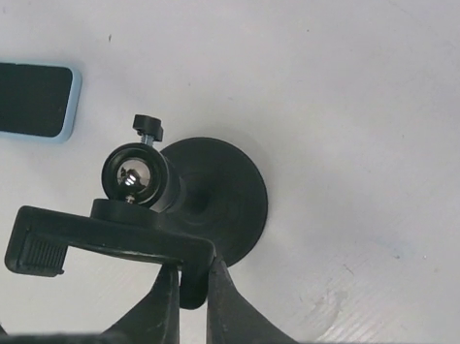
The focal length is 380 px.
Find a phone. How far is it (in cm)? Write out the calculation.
Location: (26, 101)
Endpoints: (6, 135), (15, 63)
Size in pixels = sqrt((15 - 6)**2 + (135 - 63)**2) = 73 px
Physical size ~ 7.3 cm
Depth = focal length * physical size / size in pixels = 380 * 7.3 / 73 = 38.0 cm
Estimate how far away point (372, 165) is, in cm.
29.4
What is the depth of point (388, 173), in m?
0.290
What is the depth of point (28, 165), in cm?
36.9
